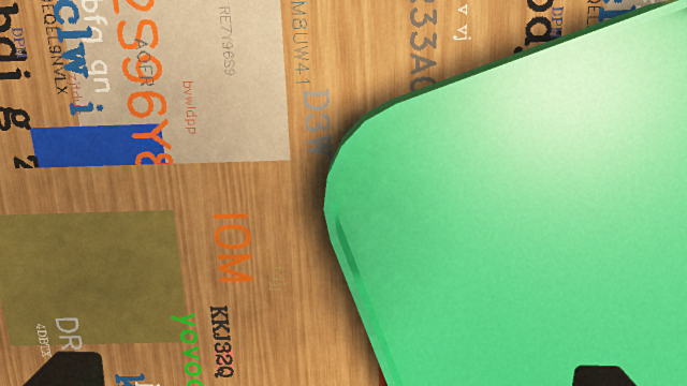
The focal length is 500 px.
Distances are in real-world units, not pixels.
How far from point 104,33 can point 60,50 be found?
0.020m

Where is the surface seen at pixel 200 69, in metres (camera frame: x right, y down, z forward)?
(-0.059, -0.051, 0.206)

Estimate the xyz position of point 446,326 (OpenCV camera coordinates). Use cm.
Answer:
(4.7, 6.1, 23.0)

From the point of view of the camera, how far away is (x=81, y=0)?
20.0 cm

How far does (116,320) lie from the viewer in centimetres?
23.5

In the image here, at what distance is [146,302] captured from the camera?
233mm

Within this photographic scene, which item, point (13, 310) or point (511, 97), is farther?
point (13, 310)

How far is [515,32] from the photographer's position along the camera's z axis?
0.200m

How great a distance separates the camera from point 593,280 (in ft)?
0.731

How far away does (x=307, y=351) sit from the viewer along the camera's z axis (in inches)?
9.36

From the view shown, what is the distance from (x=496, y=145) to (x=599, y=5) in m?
0.066

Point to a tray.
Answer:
(526,213)

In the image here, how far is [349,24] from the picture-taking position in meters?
0.201

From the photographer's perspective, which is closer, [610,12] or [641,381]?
[610,12]

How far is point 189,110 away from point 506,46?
132 mm

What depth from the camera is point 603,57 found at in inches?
7.84

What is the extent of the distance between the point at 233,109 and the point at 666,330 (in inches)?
8.51
